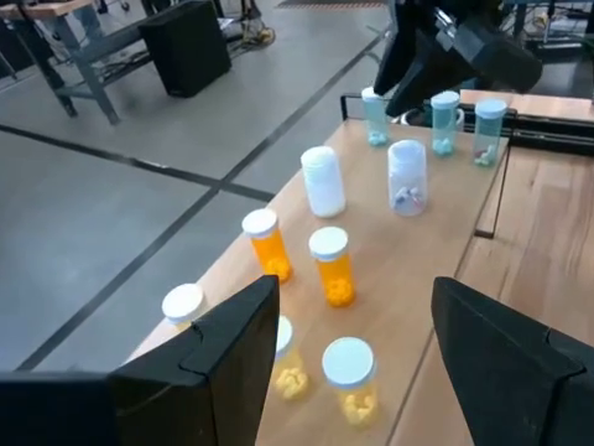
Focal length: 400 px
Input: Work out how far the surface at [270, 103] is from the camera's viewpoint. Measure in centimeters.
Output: It's about 299.7 cm away.
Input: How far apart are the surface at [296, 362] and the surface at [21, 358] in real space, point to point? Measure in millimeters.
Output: Just about 1851 mm.
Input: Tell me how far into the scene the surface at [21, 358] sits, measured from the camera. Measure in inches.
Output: It's roughly 65.5 in from the lens.
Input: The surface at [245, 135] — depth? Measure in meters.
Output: About 2.710 m.
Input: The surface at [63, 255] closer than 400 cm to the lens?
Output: yes
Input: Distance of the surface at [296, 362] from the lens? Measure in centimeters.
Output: 24.2 cm from the camera.
